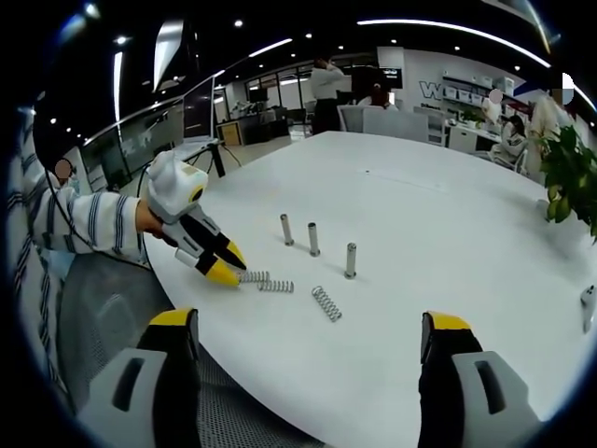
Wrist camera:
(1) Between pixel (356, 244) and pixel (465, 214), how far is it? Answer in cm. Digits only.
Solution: 29.9
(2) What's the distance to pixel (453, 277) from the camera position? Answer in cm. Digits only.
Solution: 23.9
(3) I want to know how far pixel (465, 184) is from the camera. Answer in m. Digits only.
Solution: 0.474
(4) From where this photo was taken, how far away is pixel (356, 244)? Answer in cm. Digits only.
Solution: 33.1
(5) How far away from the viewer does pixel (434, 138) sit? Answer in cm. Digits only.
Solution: 225.8
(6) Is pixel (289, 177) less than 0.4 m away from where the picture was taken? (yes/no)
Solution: no
